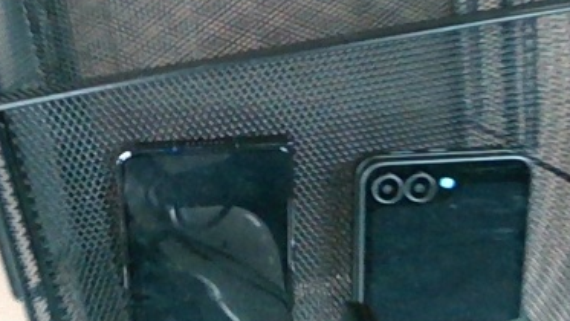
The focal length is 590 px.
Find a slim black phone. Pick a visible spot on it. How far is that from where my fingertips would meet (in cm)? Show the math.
Where the fingertips would meet: at (172, 317), depth ≈ 16.4 cm
Slim black phone: at (205, 205), depth ≈ 24.1 cm
Ahead = object depth − fingertip depth = 24.1 − 16.4 = 7.7 cm
Right of the fingertips ≈ 0.8 cm
Down from the fingertips ≈ -1.7 cm
Total distance = √(ahead² + right² + down²) = √(7.7² + 0.8² + (-1.7)²) = 7.9 cm
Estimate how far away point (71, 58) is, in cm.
36.2
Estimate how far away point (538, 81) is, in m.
0.280
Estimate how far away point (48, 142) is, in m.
0.244
